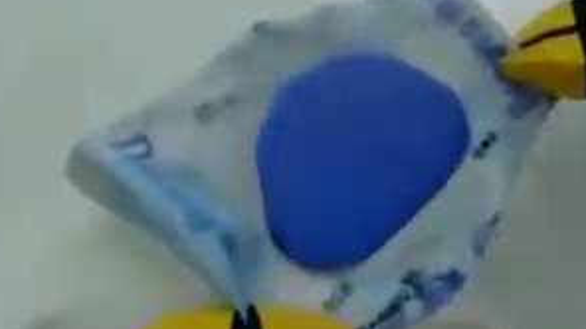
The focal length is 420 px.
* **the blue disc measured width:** 7.4cm.
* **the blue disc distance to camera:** 16.2cm.
